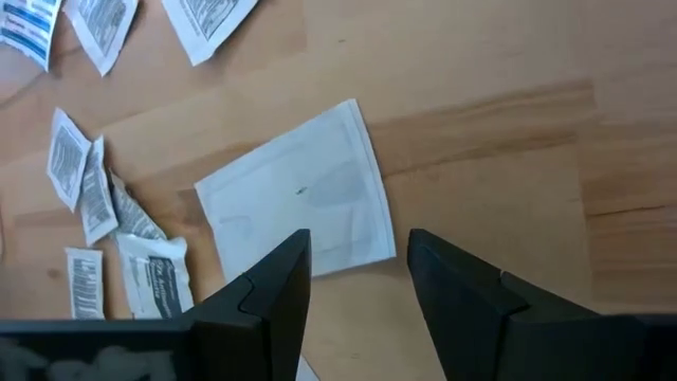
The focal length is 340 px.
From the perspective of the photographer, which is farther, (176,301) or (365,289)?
(176,301)

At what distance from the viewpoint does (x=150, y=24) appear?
15.5cm

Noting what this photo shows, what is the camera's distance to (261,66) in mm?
126

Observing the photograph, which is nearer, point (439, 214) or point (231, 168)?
point (439, 214)

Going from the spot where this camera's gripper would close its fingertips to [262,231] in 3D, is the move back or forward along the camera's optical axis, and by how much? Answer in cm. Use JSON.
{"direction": "forward", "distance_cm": 2.2}

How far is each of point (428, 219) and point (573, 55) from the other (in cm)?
5.4

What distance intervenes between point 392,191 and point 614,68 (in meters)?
0.060

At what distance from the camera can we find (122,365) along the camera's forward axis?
3.4 cm

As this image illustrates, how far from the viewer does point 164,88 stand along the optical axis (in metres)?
0.153

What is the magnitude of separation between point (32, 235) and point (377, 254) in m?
0.248

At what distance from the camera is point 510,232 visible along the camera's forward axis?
90 mm

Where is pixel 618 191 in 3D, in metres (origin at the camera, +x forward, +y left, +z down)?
(0.078, -0.065, 0.000)

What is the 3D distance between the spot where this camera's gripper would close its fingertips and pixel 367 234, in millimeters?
4

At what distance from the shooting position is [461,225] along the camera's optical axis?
0.315ft

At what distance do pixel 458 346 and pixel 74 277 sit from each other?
22.3 centimetres

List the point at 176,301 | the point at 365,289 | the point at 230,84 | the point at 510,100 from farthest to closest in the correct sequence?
1. the point at 176,301
2. the point at 230,84
3. the point at 365,289
4. the point at 510,100

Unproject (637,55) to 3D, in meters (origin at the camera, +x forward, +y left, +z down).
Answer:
(0.075, -0.066, -0.029)

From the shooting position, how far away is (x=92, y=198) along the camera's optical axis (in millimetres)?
184

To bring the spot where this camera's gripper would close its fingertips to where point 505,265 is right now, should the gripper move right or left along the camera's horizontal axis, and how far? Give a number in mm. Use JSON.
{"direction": "right", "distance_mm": 34}

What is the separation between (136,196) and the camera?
0.556 feet

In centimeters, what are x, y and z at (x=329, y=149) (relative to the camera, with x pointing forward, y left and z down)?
(11.5, 0.2, -1.3)

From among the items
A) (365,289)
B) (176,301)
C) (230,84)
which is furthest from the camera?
(176,301)

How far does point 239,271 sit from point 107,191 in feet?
0.308

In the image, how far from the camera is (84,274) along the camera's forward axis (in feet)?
0.647

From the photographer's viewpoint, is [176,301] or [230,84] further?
[176,301]

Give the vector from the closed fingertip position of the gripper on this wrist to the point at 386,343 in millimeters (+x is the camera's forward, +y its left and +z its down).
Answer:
(0, -5, 30)
